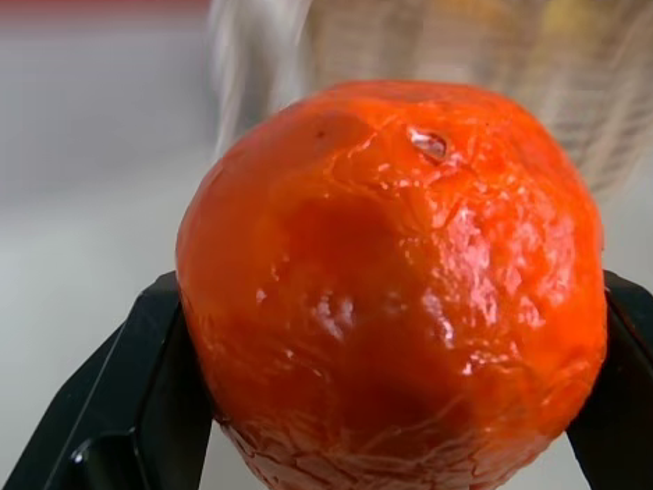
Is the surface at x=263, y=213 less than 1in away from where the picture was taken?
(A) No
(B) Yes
A
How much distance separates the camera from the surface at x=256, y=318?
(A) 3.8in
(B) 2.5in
B
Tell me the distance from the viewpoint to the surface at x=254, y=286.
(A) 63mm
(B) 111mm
A
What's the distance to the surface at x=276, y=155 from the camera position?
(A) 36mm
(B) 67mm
B
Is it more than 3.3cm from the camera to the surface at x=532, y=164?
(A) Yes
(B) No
A
